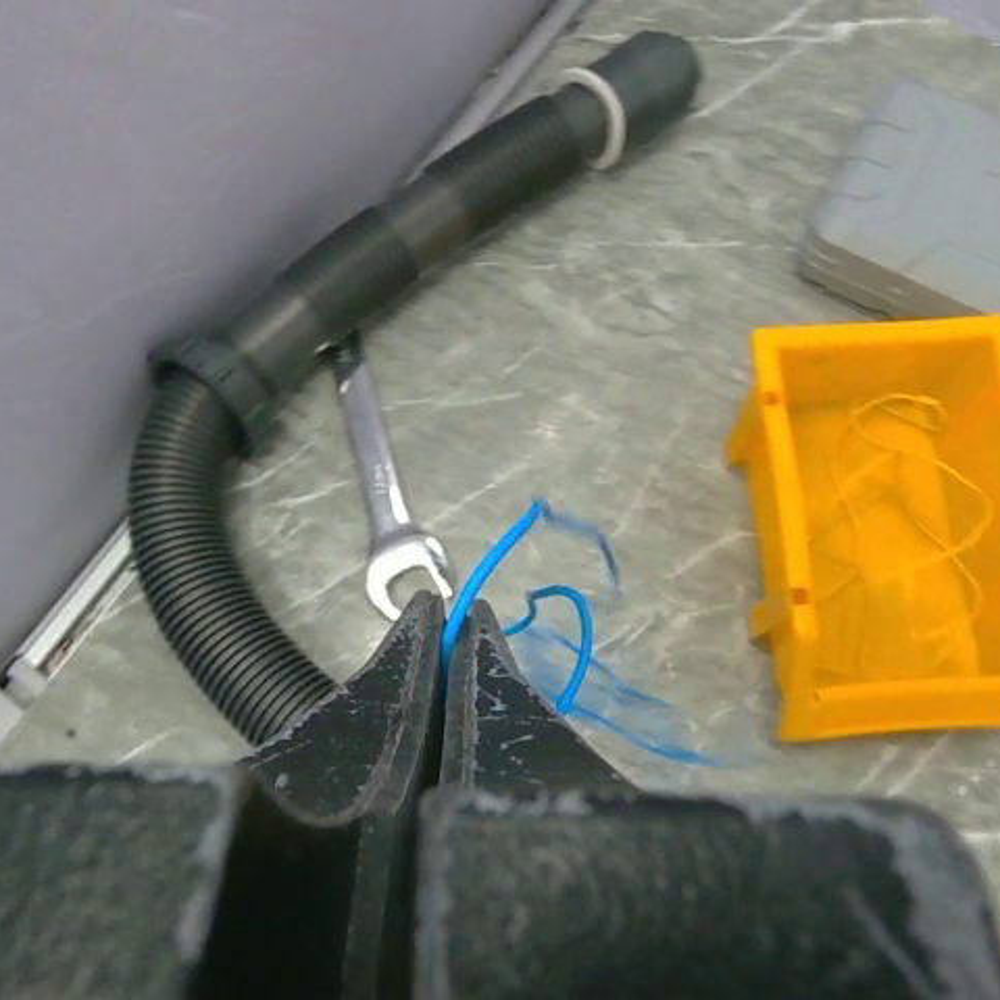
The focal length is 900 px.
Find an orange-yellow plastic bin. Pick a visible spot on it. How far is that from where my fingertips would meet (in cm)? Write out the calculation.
Where the fingertips would meet: at (458, 611), depth ≈ 14.9 cm
Orange-yellow plastic bin: at (917, 619), depth ≈ 44.0 cm
Ahead = object depth - fingertip depth = 44.0 - 14.9 = 29.1 cm
Right of the fingertips ≈ 21.3 cm
Down from the fingertips ≈ 3.9 cm
Total distance = √(ahead² + right² + down²) = √(29.1² + 21.3² + 3.9²) = 36.3 cm
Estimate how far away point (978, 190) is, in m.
0.459
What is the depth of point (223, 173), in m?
0.421
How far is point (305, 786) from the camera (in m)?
0.074
